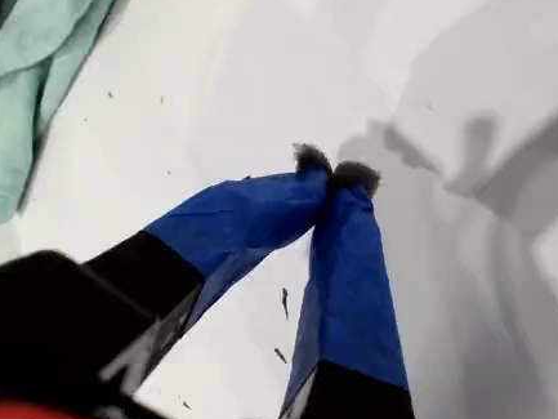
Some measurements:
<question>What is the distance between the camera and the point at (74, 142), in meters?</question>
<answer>0.249 m</answer>
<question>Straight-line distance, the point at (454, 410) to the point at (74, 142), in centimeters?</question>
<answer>16.9 cm</answer>
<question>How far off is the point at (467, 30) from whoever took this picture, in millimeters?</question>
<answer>141 mm</answer>
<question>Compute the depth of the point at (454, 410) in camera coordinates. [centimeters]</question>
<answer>16.7 cm</answer>
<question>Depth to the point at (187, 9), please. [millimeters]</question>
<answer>195 mm</answer>
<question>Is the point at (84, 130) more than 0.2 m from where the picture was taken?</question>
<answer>yes</answer>
